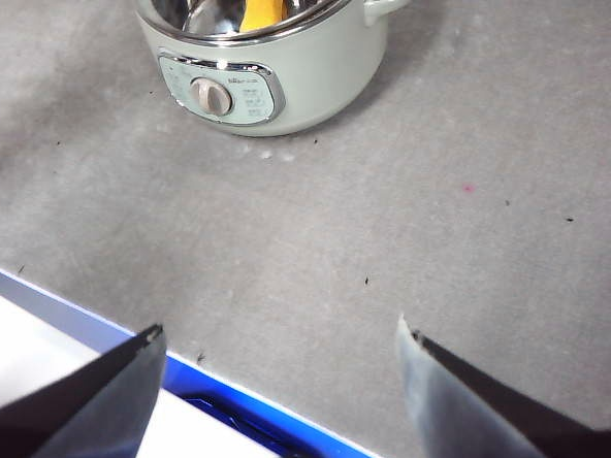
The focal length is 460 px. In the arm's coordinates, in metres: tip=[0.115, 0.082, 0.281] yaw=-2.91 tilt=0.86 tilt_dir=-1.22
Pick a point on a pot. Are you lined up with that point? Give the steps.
Pot: pixel (301, 84)
Going straight down, the gripper lands at: (334, 445)
Gap right in the picture ~ -0.014 m
Gap up in the picture ~ 0.290 m
Picture right, in the arm's axes = (cos(yaw), sin(yaw)) = (cos(-2.91), sin(-2.91)) = (-0.973, -0.230)
Picture up, in the arm's axes = (-sin(yaw), cos(yaw)) = (0.230, -0.973)
Move = gap right * picture right + gap up * picture up = -0.014 * (-0.973, -0.230) + 0.290 * (0.230, -0.973) = (0.080, -0.279) m
Target = tip + move = (0.115, 0.082) + (0.080, -0.279) = (0.195, -0.197) m
Distance to move = sqrt(0.080**2 + (-0.279)**2) = 0.290 m
Lined up (within 0.02 m)? 0.290 >= 0.02, so no
